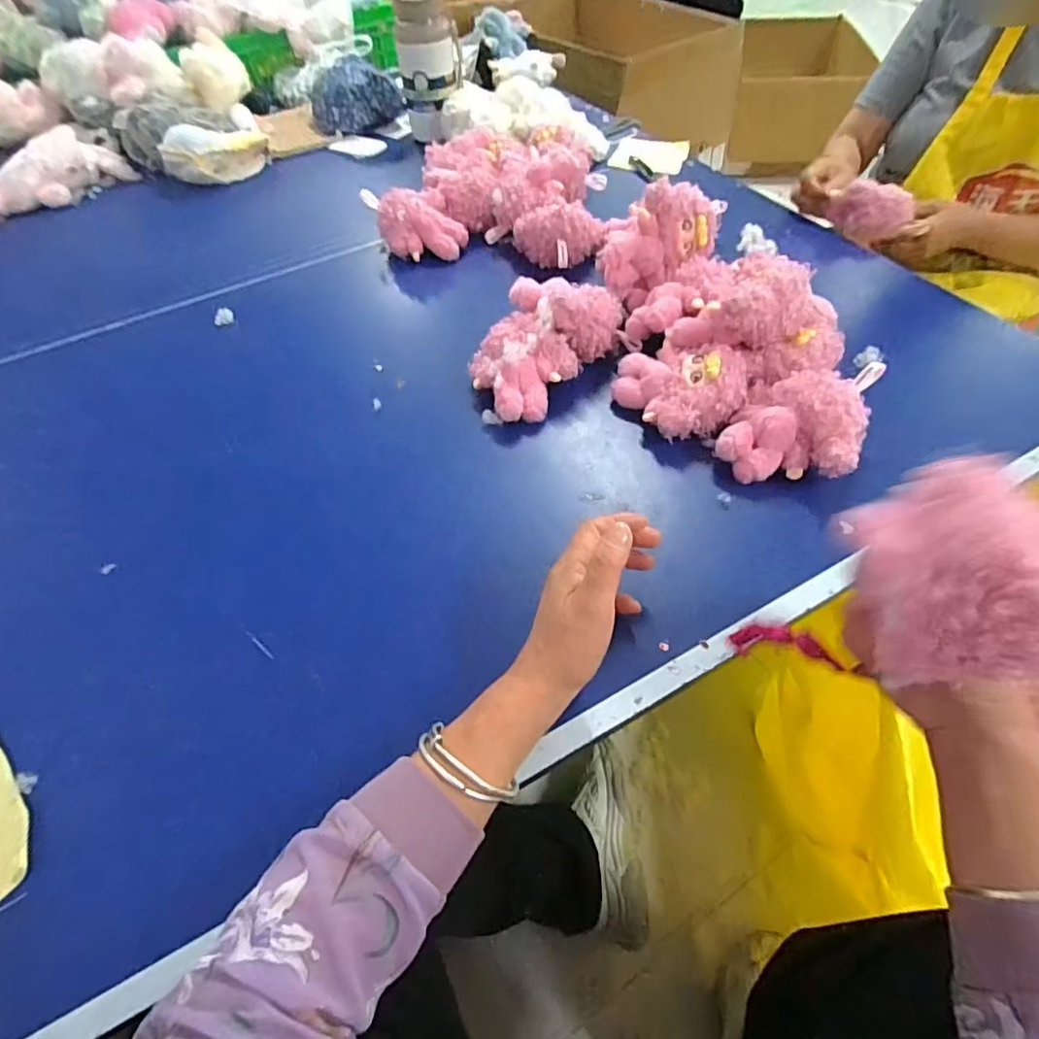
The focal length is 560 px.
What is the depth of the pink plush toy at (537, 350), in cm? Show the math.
Edge pixels: (613, 294), (494, 414)
True span ≈ 18.0 cm
Apparent span = √((613 - 494)² + (414 - 294)²) = 169 px
Distance = focal length · true span / apparent span = 560 · 18.0 / 169 = 59.6 cm
